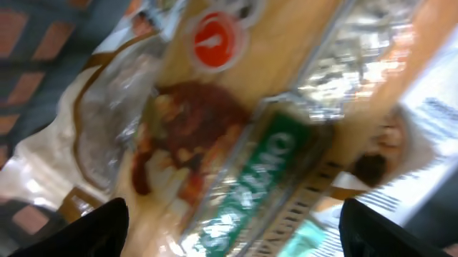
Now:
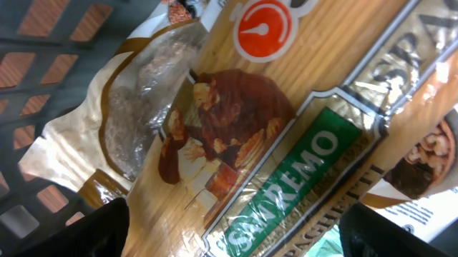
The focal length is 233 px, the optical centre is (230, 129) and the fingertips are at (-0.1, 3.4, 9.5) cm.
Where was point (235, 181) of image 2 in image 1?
[203, 186]
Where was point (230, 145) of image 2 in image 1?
[195, 153]
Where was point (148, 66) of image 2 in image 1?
[116, 80]
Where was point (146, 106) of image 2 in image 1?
[116, 119]
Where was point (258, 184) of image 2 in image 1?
[224, 188]
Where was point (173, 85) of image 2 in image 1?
[141, 97]
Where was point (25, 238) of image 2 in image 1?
out of view
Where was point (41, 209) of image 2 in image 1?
[20, 231]
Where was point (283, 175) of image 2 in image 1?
[248, 177]
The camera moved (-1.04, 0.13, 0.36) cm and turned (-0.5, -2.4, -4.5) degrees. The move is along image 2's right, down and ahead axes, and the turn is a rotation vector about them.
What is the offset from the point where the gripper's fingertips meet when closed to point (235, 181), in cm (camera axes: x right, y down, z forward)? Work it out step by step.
Same point in image 1: (203, 186)
Lens distortion: small
Without the rotation = (203, 186) rotated by (0.5, 2.4, 4.5) degrees = (209, 182)
Shift in x = 209 - 235 = -26 px
Pixels from centre = 209 - 230 = -21 px
Depth = (focal length * move right - pixels from centre * move ahead) / shift = (233 * (-1.04) - (-21) * 0.36) / (-26) = (-242.32 - (-7.56)) / (-26) = -234.76 / (-26) = 9.0 cm
Right of the camera = (x - centre x) * depth / focal length = (235 - 230) * 9.0 / 233 = 0.2 cm
Down from the camera = (y - centre y) * depth / focal length = (181 - 129) * 9.0 / 233 = 2.0 cm
From the fingertips = (right, down, depth) - fingertips = (0.2, 2.0, 9.0) - (-0.1, 3.4, 9.5) = (0.3, -1.4, -0.5) cm
If I closed now, would that point be between the fingertips? maybe
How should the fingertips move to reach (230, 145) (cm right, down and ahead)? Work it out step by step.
Same point in image 1: (195, 153)
Lens distortion: small
Without the rotation = (195, 153) rotated by (0.5, 2.4, 4.5) degrees = (203, 148)
Shift in x = 203 - 230 = -27 px
Pixels from centre = 203 - 230 = -27 px
Depth = (focal length * move right - pixels from centre * move ahead) / shift = (233 * (-1.04) - (-27) * 0.36) / (-27) = (-242.32 - (-9.72)) / (-27) = -232.6 / (-27) = 8.6 cm
Right of the camera = (x - centre x) * depth / focal length = (230 - 230) * 8.6 / 233 = 0.0 cm
Down from the camera = (y - centre y) * depth / focal length = (145 - 129) * 8.6 / 233 = 0.6 cm
From the fingertips = (right, down, depth) - fingertips = (0.0, 0.6, 8.6) - (-0.1, 3.4, 9.5) = (0.1, -2.8, -0.9) cm
If I closed now, would that point be between the fingertips? no
